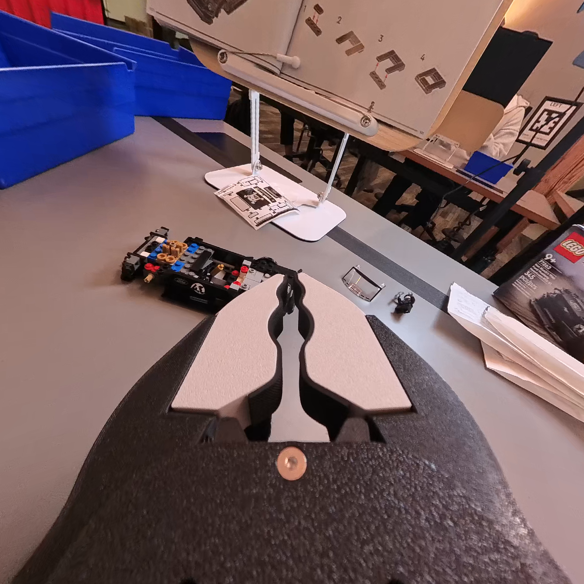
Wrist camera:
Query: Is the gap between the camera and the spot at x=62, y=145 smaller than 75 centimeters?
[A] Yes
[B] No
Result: [A] Yes
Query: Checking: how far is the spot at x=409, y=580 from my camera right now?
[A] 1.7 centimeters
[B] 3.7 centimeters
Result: [B] 3.7 centimeters
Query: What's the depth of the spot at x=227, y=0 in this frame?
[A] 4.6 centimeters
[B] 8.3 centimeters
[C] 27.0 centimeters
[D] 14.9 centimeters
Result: [C] 27.0 centimeters
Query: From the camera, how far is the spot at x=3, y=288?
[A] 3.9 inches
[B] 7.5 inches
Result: [B] 7.5 inches
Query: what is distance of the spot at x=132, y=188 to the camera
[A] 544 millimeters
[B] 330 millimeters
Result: [B] 330 millimeters
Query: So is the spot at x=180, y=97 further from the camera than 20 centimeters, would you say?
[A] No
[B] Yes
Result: [B] Yes
